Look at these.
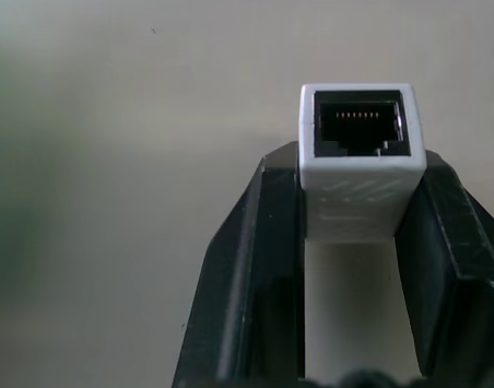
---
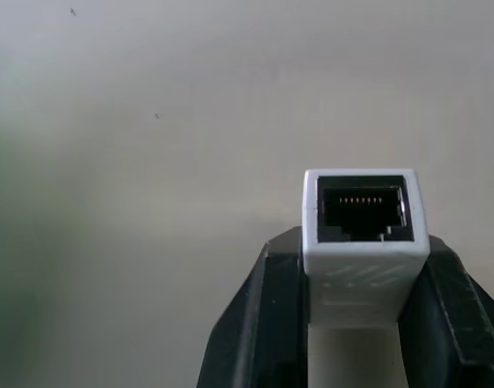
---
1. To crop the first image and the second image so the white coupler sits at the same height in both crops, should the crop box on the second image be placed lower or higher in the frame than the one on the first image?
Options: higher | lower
lower
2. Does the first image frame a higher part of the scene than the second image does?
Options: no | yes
no
